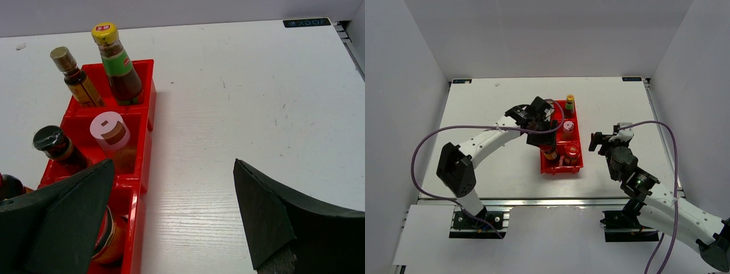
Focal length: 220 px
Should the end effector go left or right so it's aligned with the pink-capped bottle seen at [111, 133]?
left
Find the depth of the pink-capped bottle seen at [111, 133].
11.7in
